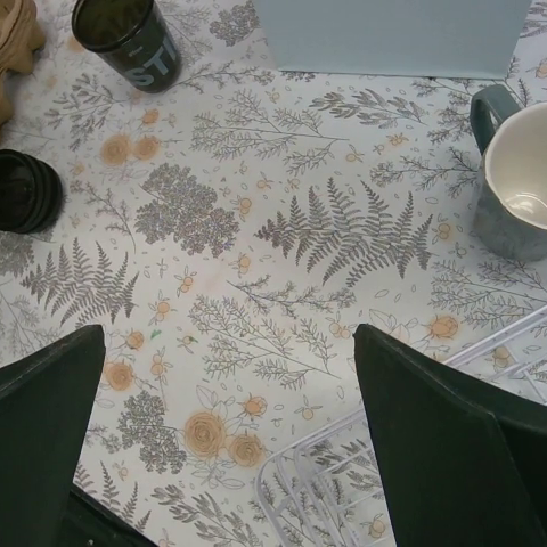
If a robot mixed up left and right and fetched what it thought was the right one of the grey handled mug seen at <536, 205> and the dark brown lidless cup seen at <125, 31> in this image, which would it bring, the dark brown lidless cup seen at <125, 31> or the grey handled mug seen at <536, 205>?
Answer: the dark brown lidless cup
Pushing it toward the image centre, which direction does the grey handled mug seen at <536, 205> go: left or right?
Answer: left
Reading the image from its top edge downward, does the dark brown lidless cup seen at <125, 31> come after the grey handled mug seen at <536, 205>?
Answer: no
